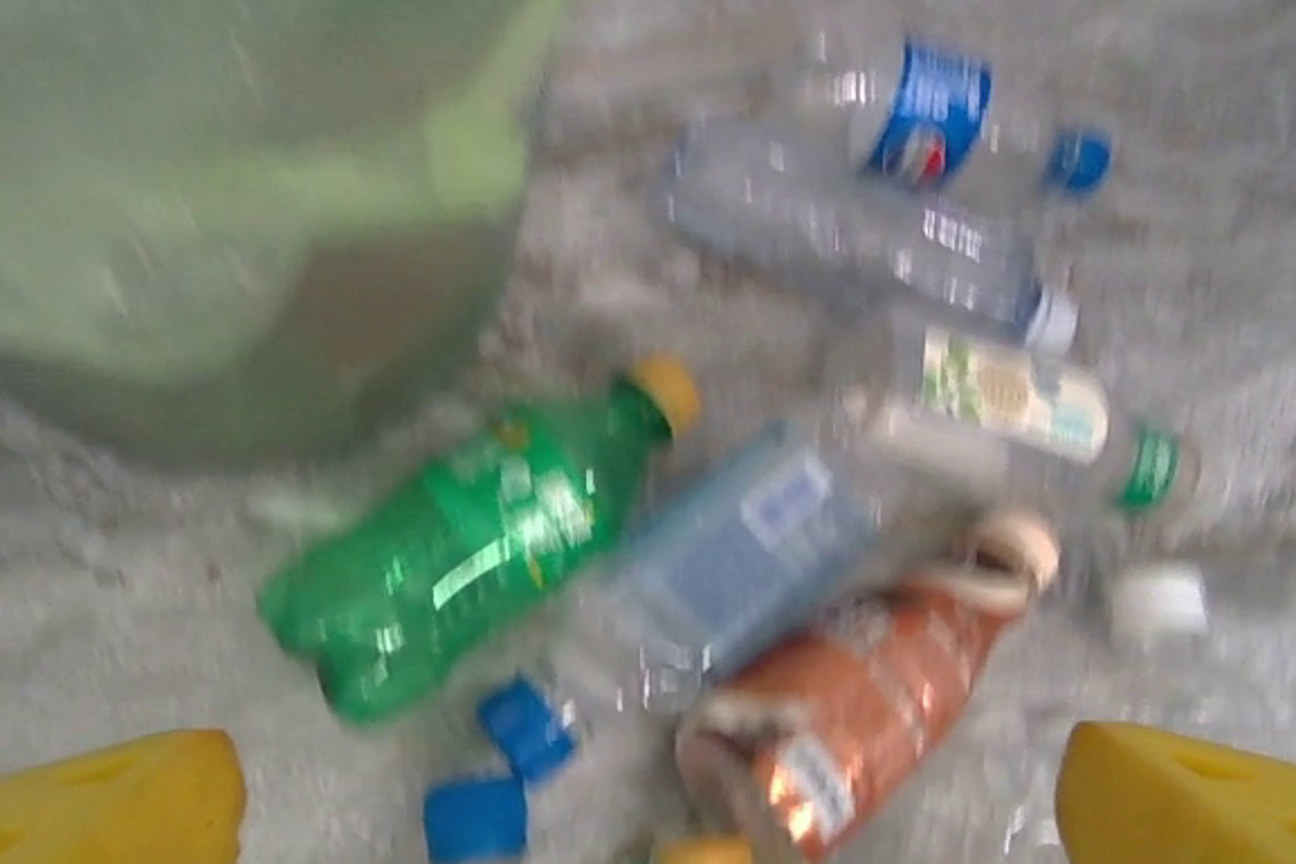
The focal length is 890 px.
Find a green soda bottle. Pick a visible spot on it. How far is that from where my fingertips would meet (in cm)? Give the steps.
Where the fingertips would meet: at (645, 777), depth ≈ 9.3 cm
Green soda bottle: at (454, 546), depth ≈ 26.6 cm
Ahead = object depth - fingertip depth = 26.6 - 9.3 = 17.3 cm
Right of the fingertips ≈ -5.5 cm
Down from the fingertips ≈ -0.5 cm
Distance = √(ahead² + right² + down²) = √(17.3² + (-5.5)² + (-0.5)²) = 18.2 cm
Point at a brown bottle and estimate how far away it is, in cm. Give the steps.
Location: (870, 692)
Edge pixels: (825, 620), (944, 739)
Apparent span = √((944 - 825)² + (739 - 620)²) = 168 px
Actual span ≈ 5.1 cm
Distance = focal length × actual span / apparent span = 890 × 5.1 / 168 = 27.0 cm
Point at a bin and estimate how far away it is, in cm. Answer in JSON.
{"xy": [196, 153], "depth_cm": 13.2}
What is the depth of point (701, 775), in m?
0.277
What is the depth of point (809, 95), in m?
0.381
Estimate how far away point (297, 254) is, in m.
0.189
